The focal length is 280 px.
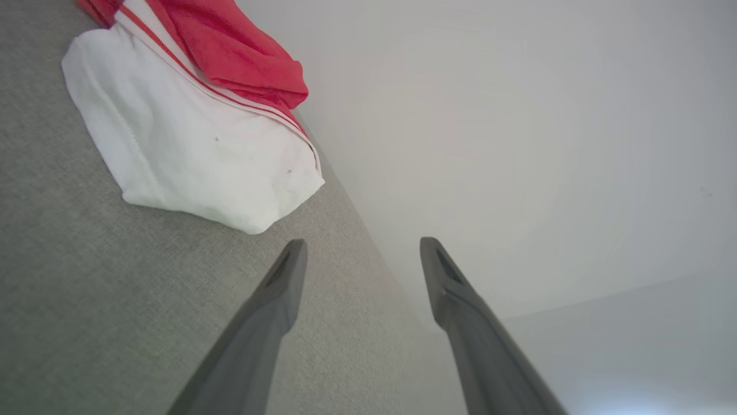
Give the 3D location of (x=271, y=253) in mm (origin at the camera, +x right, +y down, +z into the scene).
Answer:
(-75, 44, 224)

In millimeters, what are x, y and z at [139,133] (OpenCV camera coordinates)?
(-120, -34, 146)

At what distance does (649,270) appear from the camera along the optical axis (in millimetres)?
677

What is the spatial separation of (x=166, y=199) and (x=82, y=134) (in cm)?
5.1

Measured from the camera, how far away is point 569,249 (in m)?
0.669

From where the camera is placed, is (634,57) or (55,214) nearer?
(55,214)

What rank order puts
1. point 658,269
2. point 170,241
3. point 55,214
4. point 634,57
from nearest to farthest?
point 55,214
point 170,241
point 634,57
point 658,269

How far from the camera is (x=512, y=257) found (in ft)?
2.282

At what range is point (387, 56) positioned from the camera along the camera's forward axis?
502mm

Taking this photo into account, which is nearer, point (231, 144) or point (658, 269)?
point (231, 144)

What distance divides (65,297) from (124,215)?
0.044 metres

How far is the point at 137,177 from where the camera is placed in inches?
5.74

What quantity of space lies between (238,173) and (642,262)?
3.018 ft

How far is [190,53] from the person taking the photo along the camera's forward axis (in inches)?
6.89

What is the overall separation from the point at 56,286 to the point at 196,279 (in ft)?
0.202

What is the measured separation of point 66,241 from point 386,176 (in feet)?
1.760

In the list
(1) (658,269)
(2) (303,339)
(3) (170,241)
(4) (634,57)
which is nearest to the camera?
(3) (170,241)

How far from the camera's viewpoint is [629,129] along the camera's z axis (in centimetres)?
51.9

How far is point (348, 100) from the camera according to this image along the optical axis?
21.69 inches

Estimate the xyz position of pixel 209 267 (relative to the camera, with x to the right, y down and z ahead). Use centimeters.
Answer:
(-9.7, 4.3, 17.3)

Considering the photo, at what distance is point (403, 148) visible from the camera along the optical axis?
587 mm

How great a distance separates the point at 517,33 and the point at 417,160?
0.275 metres
